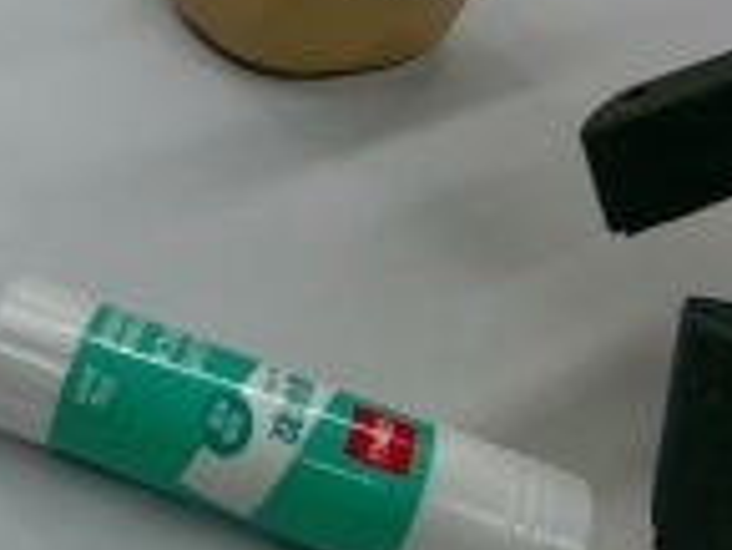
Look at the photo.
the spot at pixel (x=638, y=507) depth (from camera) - 21 centimetres
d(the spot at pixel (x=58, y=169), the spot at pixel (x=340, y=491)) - 10 centimetres
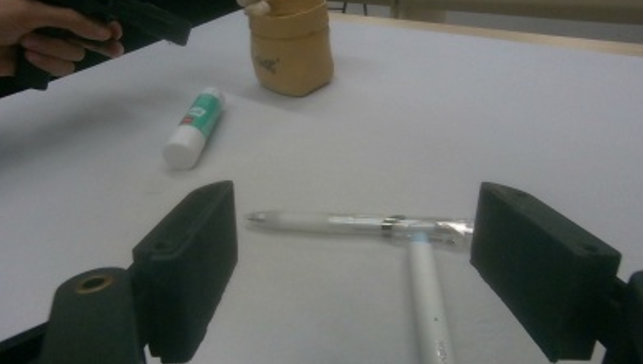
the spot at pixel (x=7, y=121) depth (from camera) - 38 centimetres
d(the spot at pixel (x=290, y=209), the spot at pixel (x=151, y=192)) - 11 centimetres
